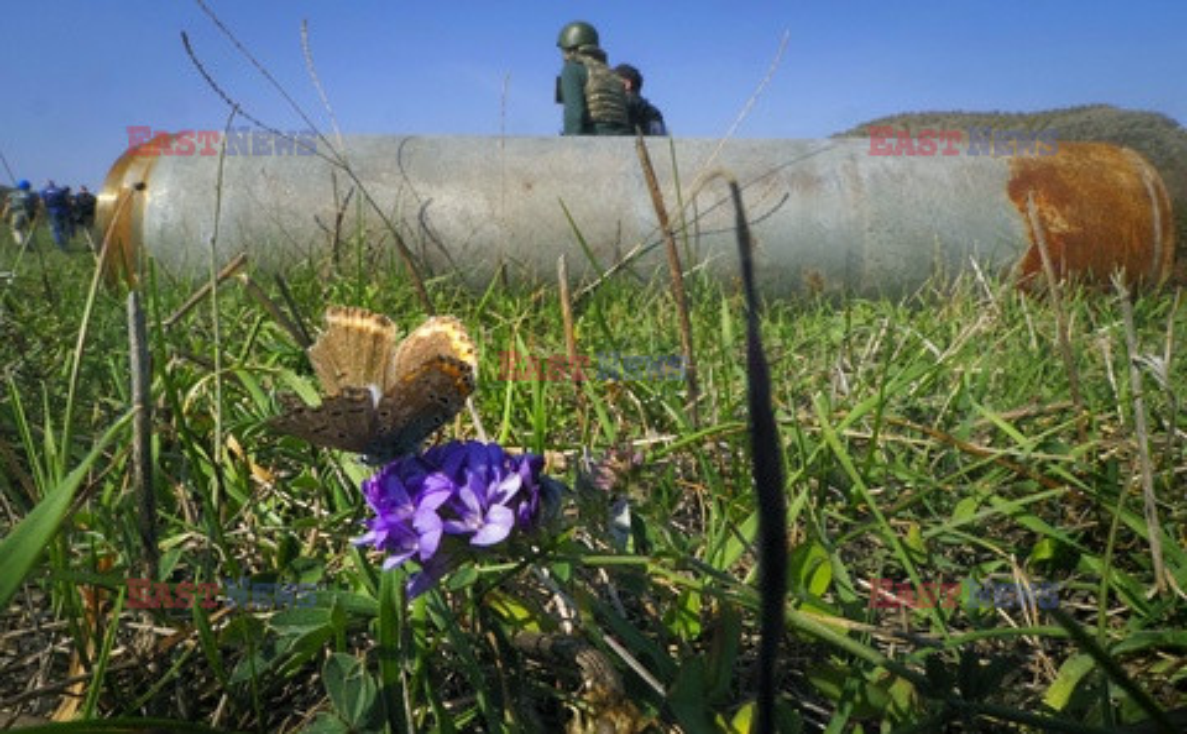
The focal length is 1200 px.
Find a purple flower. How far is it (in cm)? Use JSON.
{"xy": [451, 505], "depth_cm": 14.7}
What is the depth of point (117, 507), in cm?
17.3
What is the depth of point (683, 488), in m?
0.190
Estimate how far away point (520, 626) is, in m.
0.160
